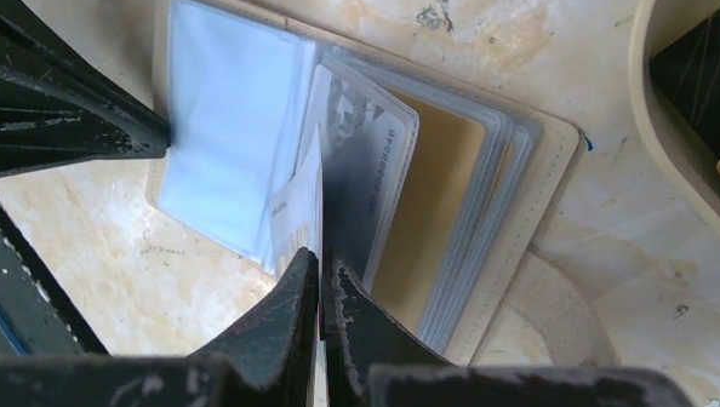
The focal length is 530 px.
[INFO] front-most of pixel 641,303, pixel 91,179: pixel 641,303
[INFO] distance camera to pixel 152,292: 10.5 inches
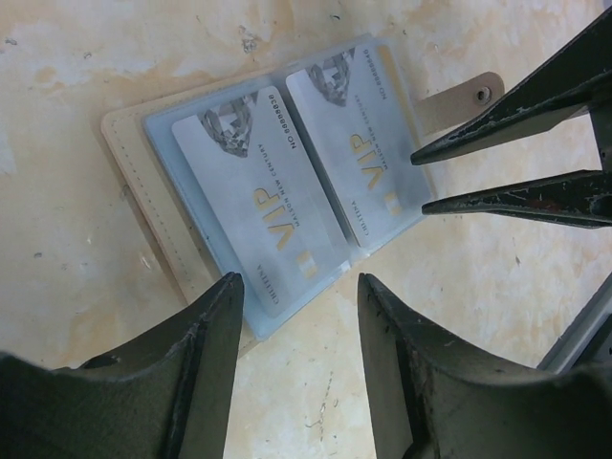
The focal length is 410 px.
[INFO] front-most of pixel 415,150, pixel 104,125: pixel 104,125
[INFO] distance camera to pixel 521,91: 6.0 inches
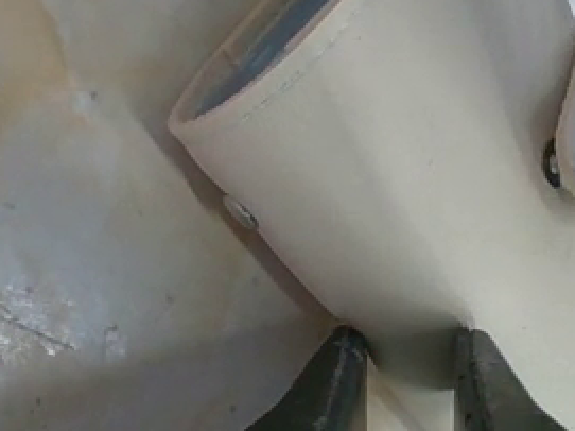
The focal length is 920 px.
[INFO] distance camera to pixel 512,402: 4.2 inches
